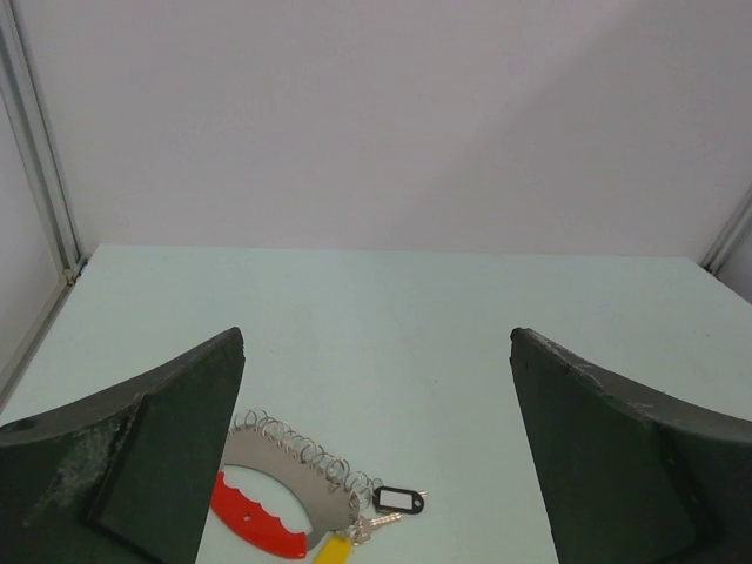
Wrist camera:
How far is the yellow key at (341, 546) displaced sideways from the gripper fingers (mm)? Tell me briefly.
Just about 30 millimetres to the left.
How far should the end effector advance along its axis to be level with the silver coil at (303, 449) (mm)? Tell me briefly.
Roughly 76 millimetres.
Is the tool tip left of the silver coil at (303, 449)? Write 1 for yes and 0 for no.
0
